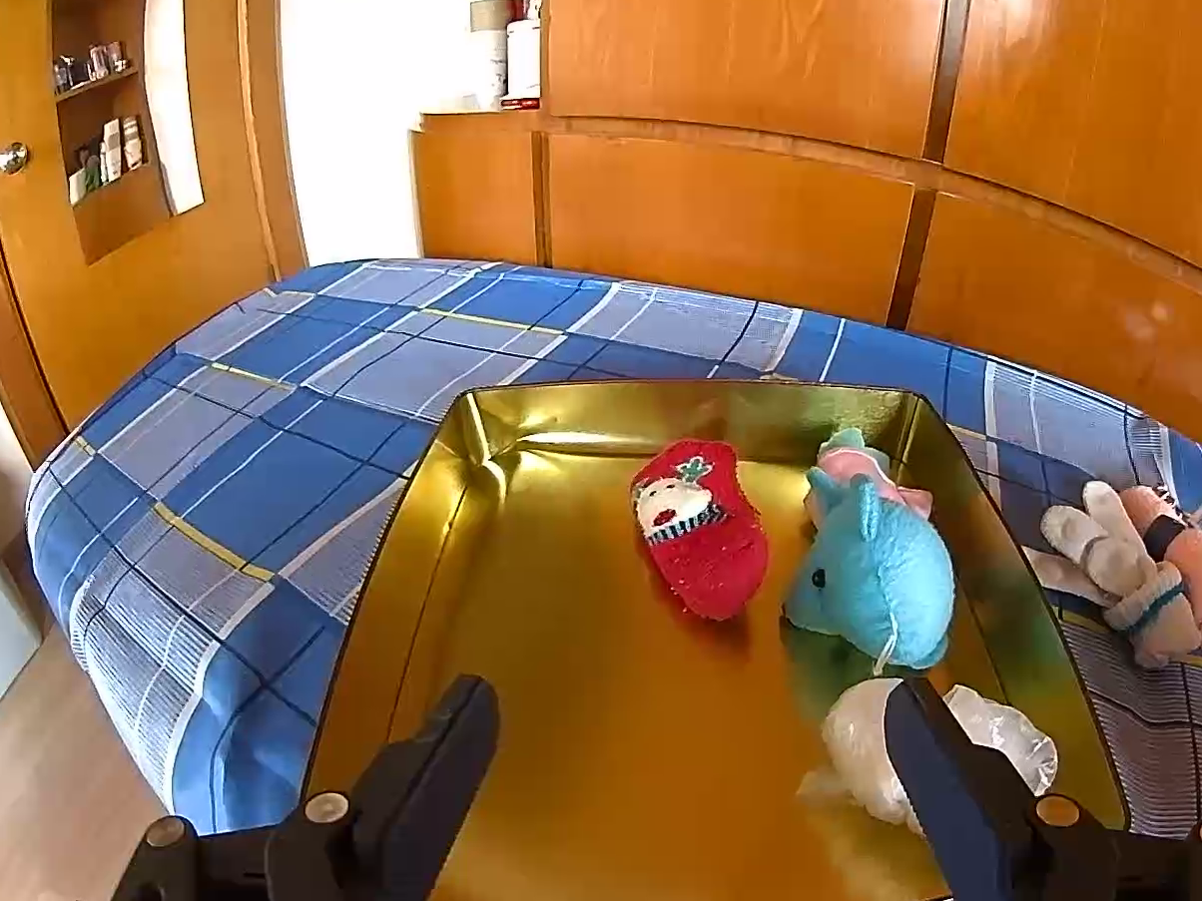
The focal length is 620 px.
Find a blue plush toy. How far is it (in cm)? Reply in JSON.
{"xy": [875, 583], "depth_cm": 22.2}
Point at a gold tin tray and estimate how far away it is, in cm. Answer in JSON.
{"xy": [642, 798], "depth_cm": 21.2}
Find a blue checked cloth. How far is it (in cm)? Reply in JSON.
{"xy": [209, 519], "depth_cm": 30.0}
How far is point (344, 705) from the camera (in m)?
0.186
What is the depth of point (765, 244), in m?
0.525
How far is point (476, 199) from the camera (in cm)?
61.6
